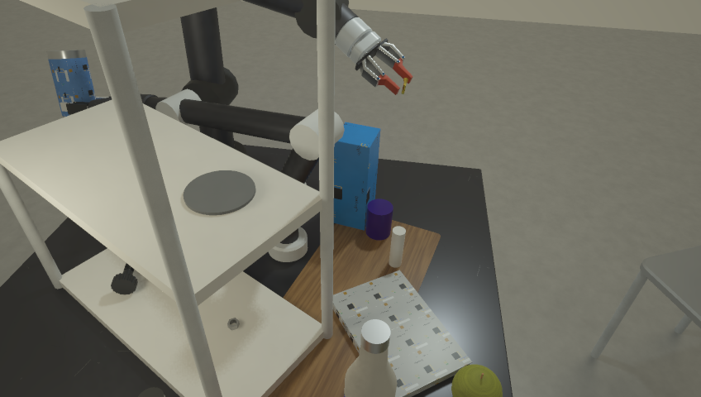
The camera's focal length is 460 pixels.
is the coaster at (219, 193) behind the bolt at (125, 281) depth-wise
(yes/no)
No
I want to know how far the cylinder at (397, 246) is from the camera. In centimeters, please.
82.8 cm
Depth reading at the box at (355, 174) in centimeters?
86.1 cm
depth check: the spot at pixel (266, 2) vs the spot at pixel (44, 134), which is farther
The spot at pixel (266, 2)
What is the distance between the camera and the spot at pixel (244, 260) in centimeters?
48.4 cm
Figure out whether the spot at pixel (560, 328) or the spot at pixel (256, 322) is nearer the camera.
The spot at pixel (256, 322)
